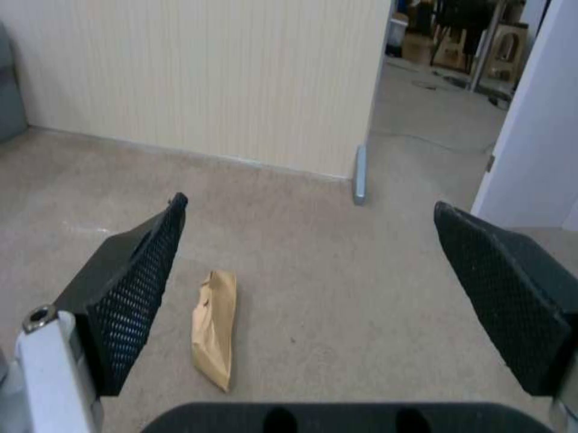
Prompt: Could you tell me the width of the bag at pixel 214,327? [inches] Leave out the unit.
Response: 3.0

